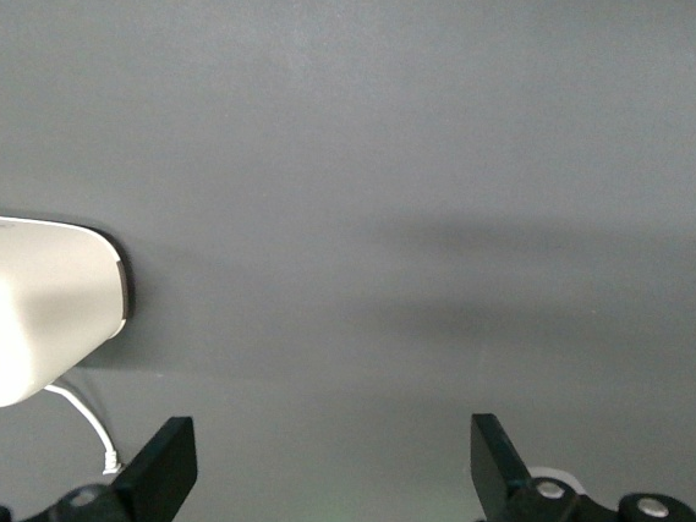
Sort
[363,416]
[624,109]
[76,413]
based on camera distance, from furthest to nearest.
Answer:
[76,413] > [363,416] > [624,109]

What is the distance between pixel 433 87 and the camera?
445mm

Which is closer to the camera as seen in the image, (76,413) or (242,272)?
(242,272)

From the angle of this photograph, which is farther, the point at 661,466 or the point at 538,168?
the point at 661,466

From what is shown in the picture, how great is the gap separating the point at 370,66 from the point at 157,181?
24.7 cm

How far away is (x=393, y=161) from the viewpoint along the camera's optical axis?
47.0 centimetres

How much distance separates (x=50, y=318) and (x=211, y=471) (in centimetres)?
30.7

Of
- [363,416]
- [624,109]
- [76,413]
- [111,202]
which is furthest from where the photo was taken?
[76,413]

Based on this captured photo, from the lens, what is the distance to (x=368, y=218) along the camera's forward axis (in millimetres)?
489

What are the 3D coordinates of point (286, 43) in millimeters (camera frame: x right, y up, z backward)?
(-57, 204, -447)

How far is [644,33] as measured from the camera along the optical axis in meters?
0.412

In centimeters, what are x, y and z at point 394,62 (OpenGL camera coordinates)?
(4.4, 18.5, -44.2)

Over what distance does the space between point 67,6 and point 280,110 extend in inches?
8.68

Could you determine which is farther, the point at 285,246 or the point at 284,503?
the point at 284,503

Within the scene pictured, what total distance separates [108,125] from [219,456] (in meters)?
0.412

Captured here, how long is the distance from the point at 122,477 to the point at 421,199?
1.311ft

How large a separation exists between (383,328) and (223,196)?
0.731 feet

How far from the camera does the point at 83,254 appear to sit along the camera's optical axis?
1.565 feet

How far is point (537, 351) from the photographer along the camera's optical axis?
0.515 metres

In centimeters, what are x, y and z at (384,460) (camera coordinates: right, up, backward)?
(4.6, -24.7, -58.1)

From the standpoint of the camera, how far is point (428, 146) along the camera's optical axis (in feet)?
1.513

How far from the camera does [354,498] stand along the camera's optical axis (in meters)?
0.604

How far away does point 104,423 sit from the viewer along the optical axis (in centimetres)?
60.6
